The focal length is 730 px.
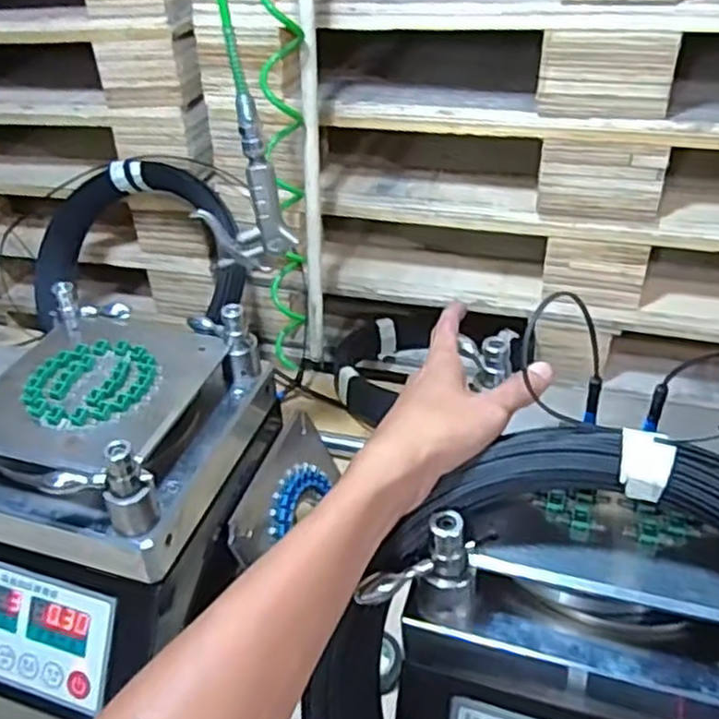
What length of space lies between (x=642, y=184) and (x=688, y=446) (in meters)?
0.542

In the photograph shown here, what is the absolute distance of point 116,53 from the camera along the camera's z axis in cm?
96.8

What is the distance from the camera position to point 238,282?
0.978 metres

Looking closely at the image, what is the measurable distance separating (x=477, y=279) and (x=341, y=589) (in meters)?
0.722

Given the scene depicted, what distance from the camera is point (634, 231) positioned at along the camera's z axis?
89.4 cm

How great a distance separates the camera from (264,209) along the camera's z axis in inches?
27.30

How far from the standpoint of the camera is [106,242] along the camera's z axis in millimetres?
1194

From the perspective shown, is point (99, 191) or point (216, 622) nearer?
point (216, 622)

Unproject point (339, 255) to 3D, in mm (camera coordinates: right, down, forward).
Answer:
(-32, -158, 1090)

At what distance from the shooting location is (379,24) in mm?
854

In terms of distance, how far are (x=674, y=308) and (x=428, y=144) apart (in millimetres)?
426

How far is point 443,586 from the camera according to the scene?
0.431m

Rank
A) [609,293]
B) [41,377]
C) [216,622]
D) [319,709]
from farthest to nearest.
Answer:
[609,293] → [41,377] → [319,709] → [216,622]

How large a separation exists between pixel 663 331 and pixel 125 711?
2.750 feet

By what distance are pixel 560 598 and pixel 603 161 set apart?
0.563 meters

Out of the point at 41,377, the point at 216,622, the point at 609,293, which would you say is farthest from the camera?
the point at 609,293

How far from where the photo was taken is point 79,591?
1.775ft

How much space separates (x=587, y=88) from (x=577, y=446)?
0.553 metres

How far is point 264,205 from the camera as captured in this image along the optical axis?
69.3 centimetres

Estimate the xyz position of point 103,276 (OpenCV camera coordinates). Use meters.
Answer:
(-0.452, -0.148, 1.264)

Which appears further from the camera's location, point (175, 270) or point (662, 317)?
point (175, 270)

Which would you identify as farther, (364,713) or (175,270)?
(175,270)

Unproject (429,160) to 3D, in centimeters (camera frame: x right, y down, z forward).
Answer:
(10.5, -30.7, 111.1)
